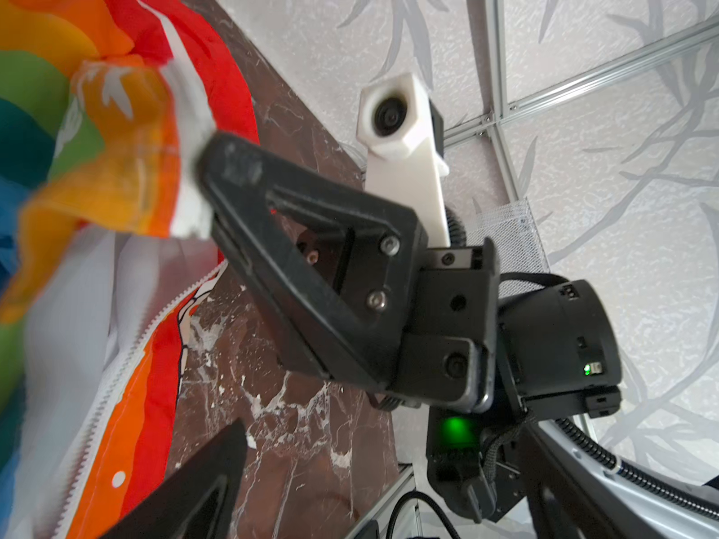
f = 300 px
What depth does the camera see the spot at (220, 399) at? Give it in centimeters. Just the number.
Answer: 31.5
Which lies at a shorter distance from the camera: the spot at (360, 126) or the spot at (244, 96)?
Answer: spot at (360, 126)
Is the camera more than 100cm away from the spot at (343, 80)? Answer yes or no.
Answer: no
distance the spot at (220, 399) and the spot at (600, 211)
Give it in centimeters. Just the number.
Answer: 76.5
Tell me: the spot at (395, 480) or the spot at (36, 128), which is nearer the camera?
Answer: spot at (36, 128)
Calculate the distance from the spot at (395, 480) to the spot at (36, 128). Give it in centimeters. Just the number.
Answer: 68.2
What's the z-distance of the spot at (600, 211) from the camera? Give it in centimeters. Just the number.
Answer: 61.8
